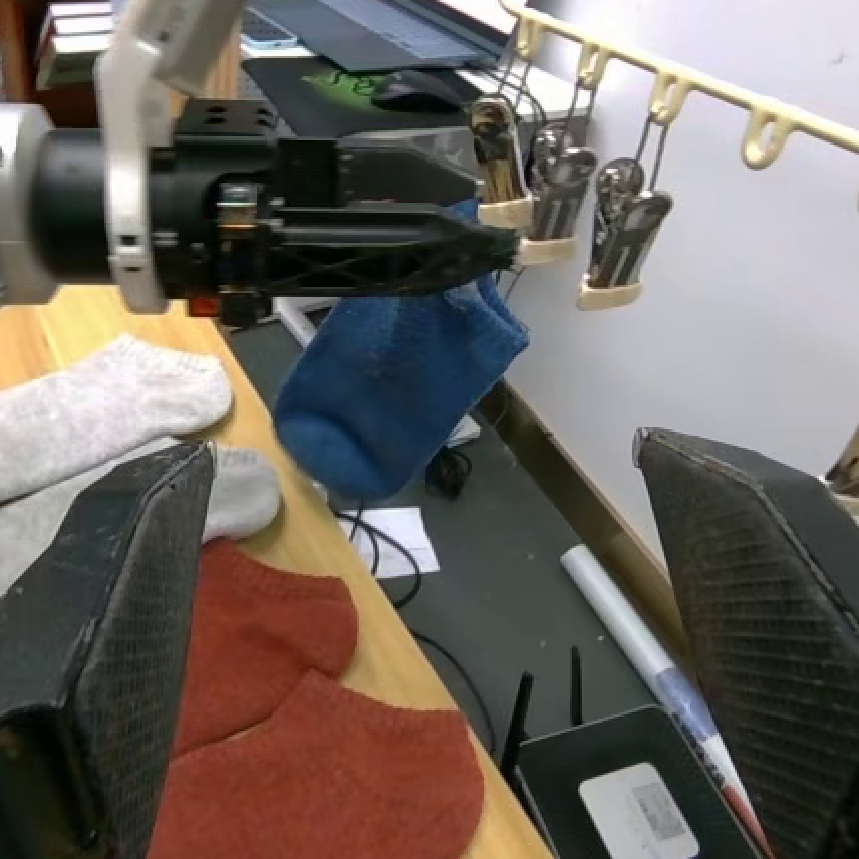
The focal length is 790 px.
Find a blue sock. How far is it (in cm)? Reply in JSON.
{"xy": [390, 374], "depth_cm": 32.3}
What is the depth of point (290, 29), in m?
1.071
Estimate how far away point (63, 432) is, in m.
0.405
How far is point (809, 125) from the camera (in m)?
0.198
